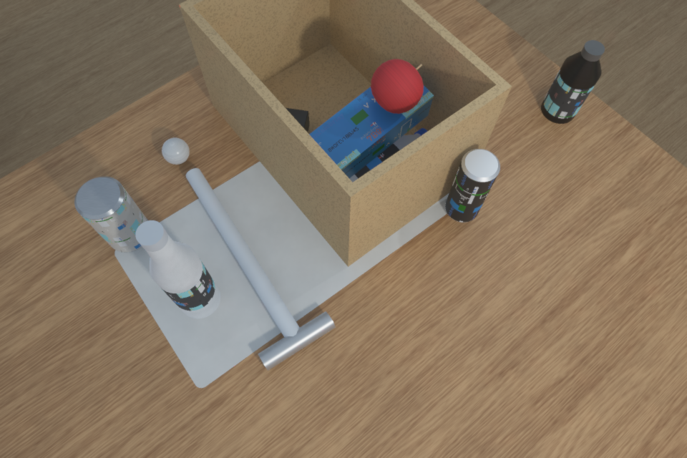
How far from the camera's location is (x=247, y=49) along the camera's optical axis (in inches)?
34.16

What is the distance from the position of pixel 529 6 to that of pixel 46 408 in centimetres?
193.0

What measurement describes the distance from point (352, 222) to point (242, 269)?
22.1cm

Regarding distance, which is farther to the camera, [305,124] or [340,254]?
[305,124]

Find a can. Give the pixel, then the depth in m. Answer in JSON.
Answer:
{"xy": [110, 212], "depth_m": 0.714}

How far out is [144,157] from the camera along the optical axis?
892 mm

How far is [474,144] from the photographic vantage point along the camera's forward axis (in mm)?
763

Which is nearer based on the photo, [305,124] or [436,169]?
[436,169]

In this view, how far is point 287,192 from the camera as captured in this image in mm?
857

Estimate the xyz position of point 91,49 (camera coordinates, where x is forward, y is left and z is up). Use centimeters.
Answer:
(184.4, 86.2, 61.5)

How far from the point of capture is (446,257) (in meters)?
0.819

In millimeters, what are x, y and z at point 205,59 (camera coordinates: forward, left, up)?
(796, 205, 251)

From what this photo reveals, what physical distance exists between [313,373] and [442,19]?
70.1cm

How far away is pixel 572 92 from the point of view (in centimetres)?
85.5

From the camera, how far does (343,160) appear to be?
745 millimetres

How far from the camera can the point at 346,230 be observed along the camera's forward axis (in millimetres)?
705

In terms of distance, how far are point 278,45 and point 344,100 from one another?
0.144 meters

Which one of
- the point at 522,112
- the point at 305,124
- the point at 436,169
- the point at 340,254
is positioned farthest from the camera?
the point at 522,112
